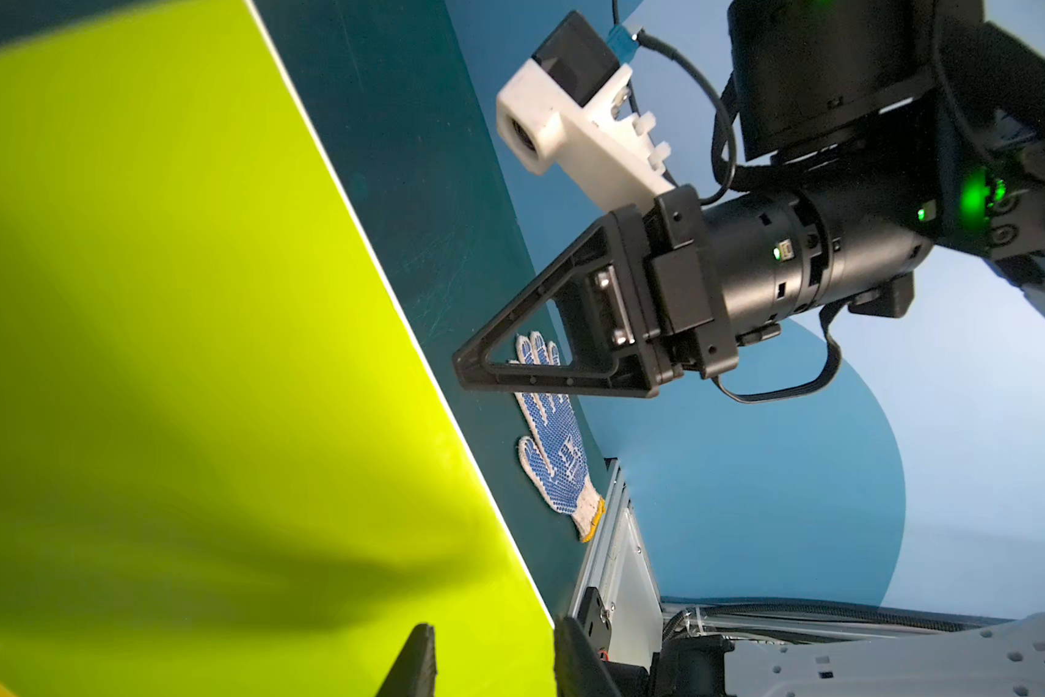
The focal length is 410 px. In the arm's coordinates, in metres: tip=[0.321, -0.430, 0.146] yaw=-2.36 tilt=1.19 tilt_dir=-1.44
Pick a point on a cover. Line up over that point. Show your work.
Cover: at (173, 313)
Going straight down, the gripper lands at: (225, 592)
Gap right in the picture ≈ -0.072 m
Gap up in the picture ≈ 0.046 m
Picture right, in the arm's axes = (cos(yaw), sin(yaw)) = (cos(-2.36), sin(-2.36)) = (-0.710, -0.704)
Picture up, in the arm's axes = (-sin(yaw), cos(yaw)) = (0.704, -0.710)
Move = gap right · picture right + gap up · picture up = -0.072 · (-0.710, -0.704) + 0.046 · (0.704, -0.710) = (0.084, 0.018) m
Goal = tip + move = (0.321, -0.430) + (0.084, 0.018) = (0.405, -0.412) m
Length of the move = √(0.084² + 0.018²) = 0.086 m
Lined up before the move (within 0.02 m)? 0.086 ≥ 0.02, so no
